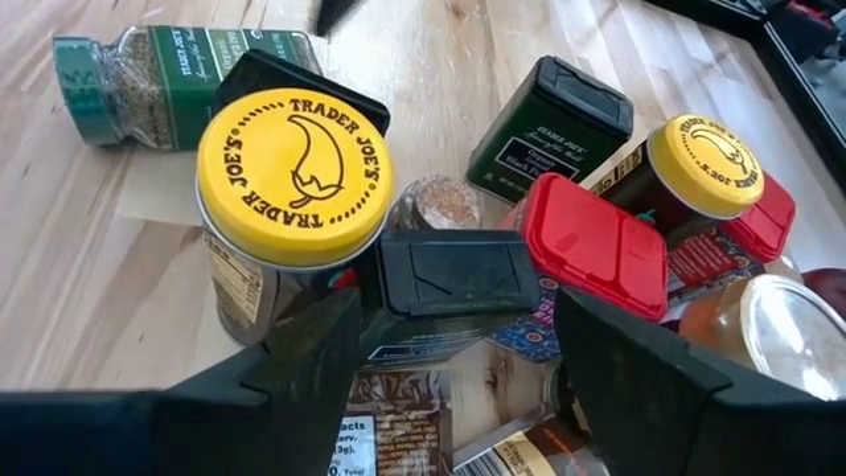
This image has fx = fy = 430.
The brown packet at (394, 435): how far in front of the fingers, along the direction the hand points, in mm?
roughly 42 mm
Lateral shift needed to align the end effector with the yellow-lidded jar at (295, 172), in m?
left by 0.042 m
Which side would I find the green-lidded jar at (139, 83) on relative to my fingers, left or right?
left
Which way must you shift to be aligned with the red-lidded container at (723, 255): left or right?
right
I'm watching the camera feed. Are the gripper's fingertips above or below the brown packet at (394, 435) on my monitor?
above
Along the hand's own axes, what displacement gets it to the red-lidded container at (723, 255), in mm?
right by 146 mm, then down by 31 mm, then forward by 107 mm
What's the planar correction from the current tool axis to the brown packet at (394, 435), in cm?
left by 2.2 cm, then down by 8.4 cm
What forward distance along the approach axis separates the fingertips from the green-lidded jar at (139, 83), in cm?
roughly 9.3 cm
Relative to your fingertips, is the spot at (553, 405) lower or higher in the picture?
lower
